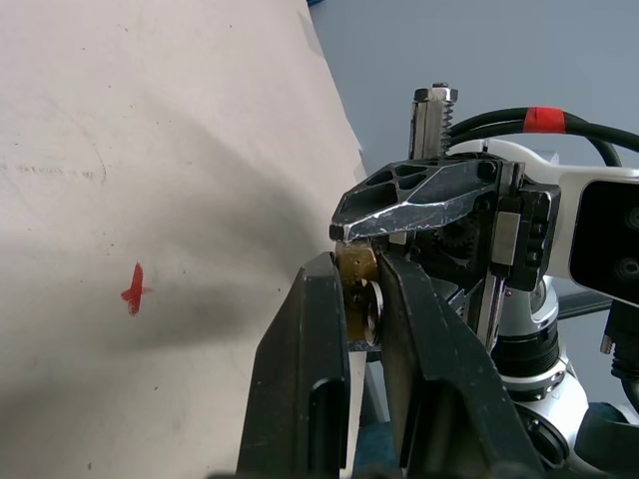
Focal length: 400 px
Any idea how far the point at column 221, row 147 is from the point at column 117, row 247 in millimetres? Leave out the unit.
98
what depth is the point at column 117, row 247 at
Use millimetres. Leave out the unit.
118
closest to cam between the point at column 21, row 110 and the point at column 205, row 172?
point at column 21, row 110
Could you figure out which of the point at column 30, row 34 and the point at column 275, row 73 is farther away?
point at column 275, row 73
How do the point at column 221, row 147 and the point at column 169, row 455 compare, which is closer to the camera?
point at column 169, row 455
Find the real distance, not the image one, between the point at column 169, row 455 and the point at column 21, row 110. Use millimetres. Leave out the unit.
104
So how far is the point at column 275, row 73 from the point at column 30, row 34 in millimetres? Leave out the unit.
240
